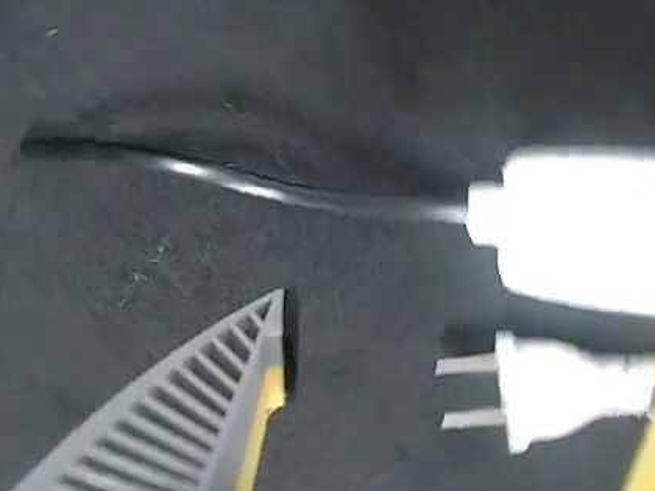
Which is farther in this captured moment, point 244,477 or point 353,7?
point 353,7

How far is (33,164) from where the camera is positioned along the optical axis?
19.2cm

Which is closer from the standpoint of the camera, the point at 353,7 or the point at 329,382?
the point at 353,7

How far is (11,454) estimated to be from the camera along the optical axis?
22.4 cm

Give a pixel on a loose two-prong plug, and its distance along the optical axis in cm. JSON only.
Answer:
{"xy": [531, 392], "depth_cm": 16.1}

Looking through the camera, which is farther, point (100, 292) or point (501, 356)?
point (100, 292)

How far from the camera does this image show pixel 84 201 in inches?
7.53

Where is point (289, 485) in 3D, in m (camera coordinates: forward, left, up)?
(0.199, 0.010, -0.065)

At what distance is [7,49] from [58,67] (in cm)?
1.6

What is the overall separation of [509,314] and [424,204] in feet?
0.107

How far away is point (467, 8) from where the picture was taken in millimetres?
153

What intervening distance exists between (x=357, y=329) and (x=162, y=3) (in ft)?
0.308

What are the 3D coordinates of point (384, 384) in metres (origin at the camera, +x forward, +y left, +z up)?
(0.182, -0.014, -0.035)

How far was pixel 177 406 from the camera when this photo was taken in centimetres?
9.9

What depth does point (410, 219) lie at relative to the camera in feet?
0.553

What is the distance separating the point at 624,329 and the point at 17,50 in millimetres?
166

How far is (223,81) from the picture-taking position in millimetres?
171

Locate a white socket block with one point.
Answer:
(633,237)

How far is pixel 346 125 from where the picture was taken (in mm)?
166
